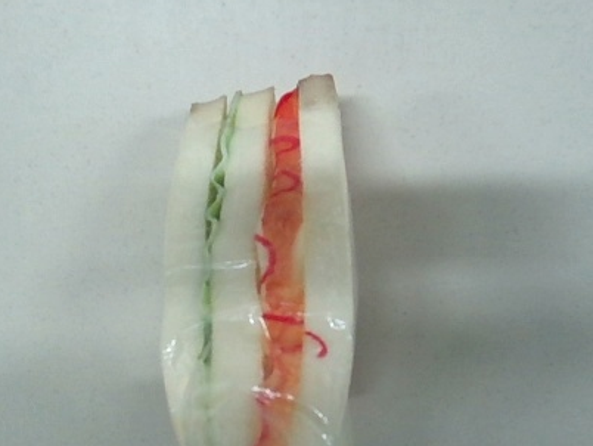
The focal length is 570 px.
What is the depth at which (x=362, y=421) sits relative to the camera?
0.233 m

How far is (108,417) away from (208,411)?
13.3 cm

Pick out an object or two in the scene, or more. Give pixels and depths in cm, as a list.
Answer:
- cream tray [562, 210]: 21.2 cm
- sandwich [263, 358]: 12.8 cm

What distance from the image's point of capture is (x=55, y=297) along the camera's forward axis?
0.738 feet

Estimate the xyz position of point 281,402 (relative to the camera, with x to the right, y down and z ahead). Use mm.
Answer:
(-3, 40, 123)

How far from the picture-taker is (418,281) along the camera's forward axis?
0.719 ft

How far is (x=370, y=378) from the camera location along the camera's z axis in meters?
0.228

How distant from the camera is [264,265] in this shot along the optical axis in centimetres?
14.1

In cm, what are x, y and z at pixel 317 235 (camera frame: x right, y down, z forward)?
(0.5, 0.3, 14.5)

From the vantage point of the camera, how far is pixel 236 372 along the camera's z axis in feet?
0.415

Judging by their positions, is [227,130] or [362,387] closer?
[227,130]

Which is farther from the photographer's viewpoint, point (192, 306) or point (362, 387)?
point (362, 387)

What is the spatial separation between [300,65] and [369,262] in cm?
7.5

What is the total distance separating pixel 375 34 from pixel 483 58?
38 mm

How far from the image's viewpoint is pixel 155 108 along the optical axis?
0.684ft

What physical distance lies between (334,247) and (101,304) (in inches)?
4.82

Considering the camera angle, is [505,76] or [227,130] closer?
[227,130]

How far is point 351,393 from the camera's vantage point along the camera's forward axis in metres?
0.230
